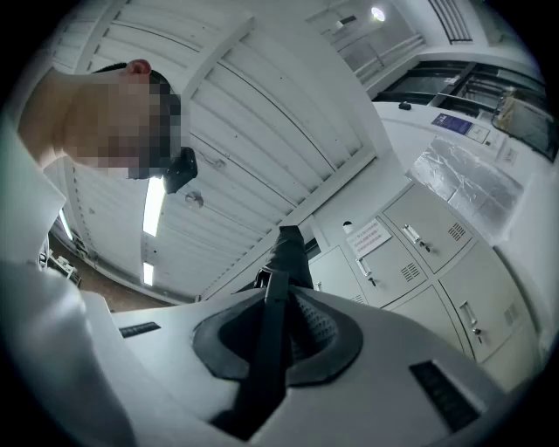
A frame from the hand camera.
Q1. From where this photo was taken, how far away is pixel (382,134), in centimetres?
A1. ~106 cm

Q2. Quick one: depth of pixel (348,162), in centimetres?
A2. ~146 cm

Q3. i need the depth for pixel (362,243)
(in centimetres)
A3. ~66 cm

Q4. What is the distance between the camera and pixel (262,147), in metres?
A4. ~1.30 m

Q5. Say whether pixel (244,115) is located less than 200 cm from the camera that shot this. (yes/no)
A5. yes

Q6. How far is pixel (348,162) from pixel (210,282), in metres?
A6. ~3.82 m

